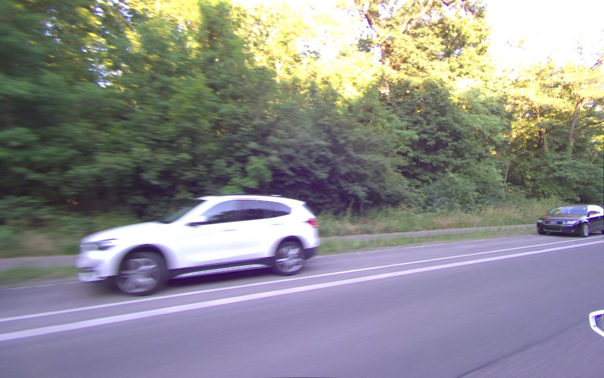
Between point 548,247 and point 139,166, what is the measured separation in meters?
13.4

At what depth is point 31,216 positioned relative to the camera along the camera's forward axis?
955 cm

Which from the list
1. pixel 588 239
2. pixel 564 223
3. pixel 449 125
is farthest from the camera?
pixel 449 125

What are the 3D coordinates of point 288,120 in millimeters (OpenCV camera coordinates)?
(-789, -3250, 14849)

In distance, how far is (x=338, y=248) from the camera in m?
9.90

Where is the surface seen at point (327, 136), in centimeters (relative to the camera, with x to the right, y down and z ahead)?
(110, -245, 1450)

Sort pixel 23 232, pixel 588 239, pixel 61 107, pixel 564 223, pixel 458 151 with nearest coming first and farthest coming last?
pixel 23 232, pixel 61 107, pixel 588 239, pixel 564 223, pixel 458 151

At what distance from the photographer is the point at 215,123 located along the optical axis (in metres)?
15.2

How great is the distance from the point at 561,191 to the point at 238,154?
33962 millimetres

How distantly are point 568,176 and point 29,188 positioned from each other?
137 feet

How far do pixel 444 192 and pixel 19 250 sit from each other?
2139 cm

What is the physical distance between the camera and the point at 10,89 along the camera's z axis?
797 centimetres

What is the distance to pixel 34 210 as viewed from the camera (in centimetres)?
939

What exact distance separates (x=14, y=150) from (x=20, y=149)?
1.99 meters

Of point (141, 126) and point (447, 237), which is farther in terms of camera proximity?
point (447, 237)

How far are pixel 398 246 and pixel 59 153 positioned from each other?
11.1 m

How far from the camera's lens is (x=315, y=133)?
1444 cm

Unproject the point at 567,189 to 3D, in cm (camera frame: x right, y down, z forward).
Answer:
(2689, -19, 3164)

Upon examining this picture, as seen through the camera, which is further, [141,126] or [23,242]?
[141,126]

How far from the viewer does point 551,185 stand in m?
30.4

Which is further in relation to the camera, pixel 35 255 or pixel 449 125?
pixel 449 125

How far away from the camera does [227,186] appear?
12116 millimetres

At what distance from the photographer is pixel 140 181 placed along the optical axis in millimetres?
10824
